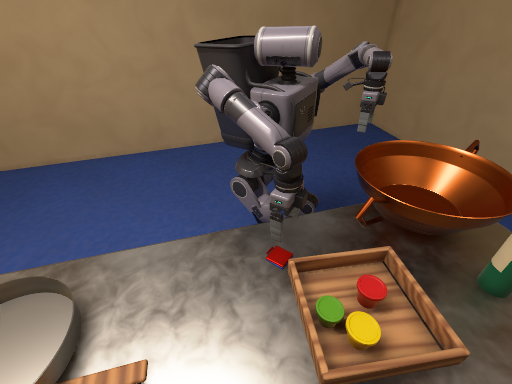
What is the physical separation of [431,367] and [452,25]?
305.0 cm

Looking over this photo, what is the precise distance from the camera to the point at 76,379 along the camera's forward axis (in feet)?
1.620

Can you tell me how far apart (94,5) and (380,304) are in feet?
10.244

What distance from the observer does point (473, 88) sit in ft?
7.411

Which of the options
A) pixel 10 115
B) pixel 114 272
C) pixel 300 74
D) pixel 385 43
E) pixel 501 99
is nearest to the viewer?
pixel 114 272

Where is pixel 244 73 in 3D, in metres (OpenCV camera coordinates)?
(-0.045, -0.460, 0.973)

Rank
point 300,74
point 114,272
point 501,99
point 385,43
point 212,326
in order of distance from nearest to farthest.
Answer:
point 212,326 → point 114,272 → point 300,74 → point 501,99 → point 385,43

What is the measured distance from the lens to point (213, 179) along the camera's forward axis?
8.442 feet

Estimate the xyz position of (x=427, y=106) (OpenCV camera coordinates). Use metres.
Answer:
(1.871, -0.933, 2.737)

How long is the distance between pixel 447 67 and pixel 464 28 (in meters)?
0.322

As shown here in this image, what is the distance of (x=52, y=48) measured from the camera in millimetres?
2371

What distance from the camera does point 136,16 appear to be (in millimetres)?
2388

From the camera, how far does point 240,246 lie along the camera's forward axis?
30.49 inches

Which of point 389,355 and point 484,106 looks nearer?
point 389,355

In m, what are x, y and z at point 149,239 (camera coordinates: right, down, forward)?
(-0.813, 0.363, 1.915)

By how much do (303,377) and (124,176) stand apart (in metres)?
2.702

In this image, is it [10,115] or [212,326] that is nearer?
[212,326]

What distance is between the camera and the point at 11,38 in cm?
226.4

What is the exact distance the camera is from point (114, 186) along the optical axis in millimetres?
2528

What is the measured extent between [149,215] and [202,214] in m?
0.456

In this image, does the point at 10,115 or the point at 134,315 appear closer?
the point at 134,315

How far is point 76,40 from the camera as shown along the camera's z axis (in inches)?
93.74

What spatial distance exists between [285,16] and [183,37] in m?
1.105
